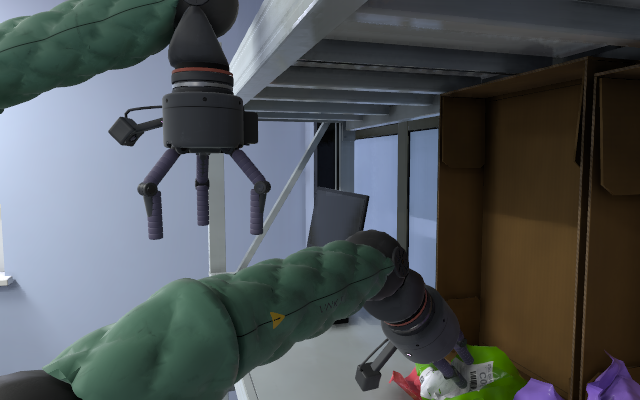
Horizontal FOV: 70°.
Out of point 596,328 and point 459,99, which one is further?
point 459,99

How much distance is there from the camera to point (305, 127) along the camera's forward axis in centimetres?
233.1

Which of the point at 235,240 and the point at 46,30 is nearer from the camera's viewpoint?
the point at 46,30

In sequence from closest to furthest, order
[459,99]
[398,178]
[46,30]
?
[46,30] < [459,99] < [398,178]

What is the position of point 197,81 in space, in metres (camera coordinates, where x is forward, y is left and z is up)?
(0.457, 0.122, 0.118)

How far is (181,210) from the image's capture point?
2.190 meters

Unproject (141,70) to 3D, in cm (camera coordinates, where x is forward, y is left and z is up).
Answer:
(208.9, 81.2, 58.9)

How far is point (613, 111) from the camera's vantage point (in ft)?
1.677

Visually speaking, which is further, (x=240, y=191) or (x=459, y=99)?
(x=240, y=191)

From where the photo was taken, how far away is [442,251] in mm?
835

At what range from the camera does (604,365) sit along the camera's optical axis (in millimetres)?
546

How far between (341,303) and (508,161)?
1.702 ft

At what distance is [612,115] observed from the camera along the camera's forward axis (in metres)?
0.511

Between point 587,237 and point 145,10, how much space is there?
0.531 meters

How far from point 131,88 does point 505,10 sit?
1980 mm

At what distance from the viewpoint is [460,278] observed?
0.851 metres

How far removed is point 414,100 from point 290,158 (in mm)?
1372

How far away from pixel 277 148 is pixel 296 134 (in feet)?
0.399

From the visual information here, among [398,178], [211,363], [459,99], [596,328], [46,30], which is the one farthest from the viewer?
[398,178]

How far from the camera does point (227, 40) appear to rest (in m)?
2.190

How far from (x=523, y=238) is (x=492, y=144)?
0.178 metres

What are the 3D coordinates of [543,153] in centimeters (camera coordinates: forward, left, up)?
(70.9, -34.5, 7.2)

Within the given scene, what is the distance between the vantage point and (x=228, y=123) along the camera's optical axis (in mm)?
463
